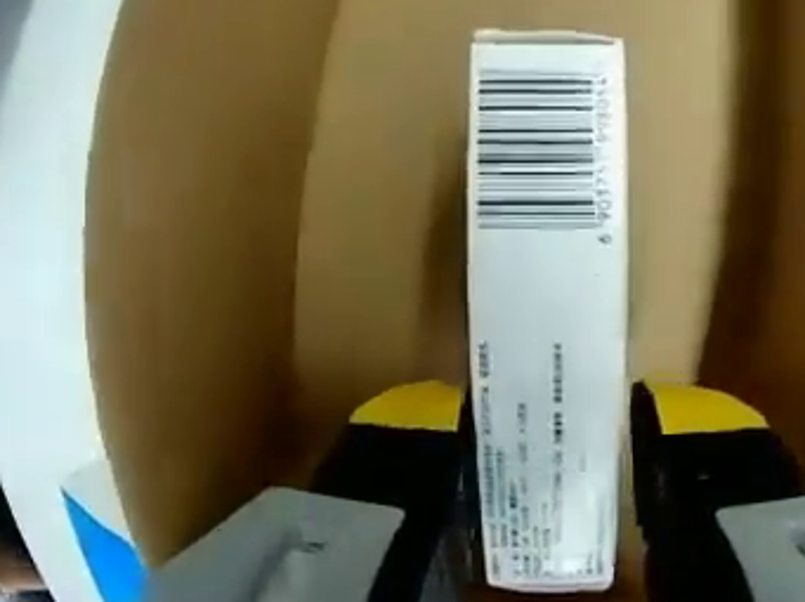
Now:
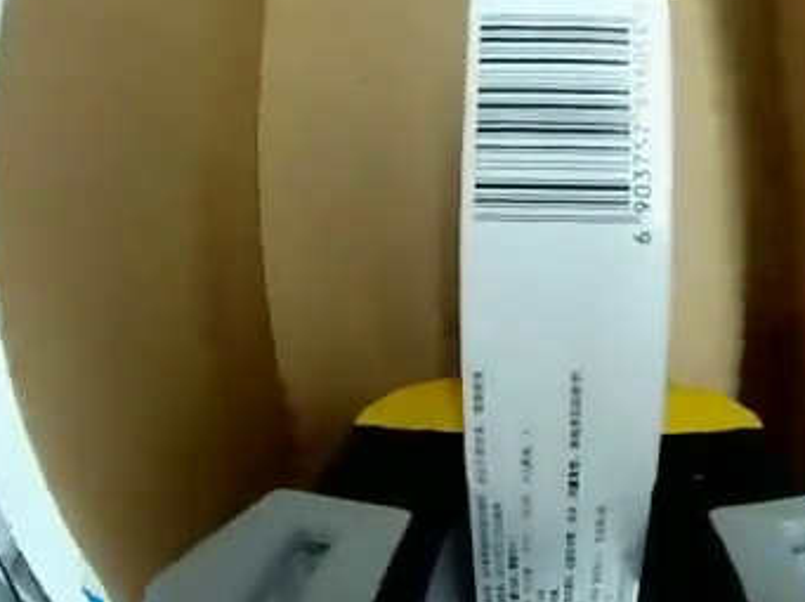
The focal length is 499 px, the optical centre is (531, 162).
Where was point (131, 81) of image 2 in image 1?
[223, 64]
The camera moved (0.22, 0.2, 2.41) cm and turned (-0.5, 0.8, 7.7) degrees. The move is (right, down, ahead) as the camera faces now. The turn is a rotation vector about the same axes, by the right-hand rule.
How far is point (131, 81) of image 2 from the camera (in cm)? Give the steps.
Match in image 1: (223, 64)
Lens distortion: too large to triangulate
Depth: about 7.2 cm
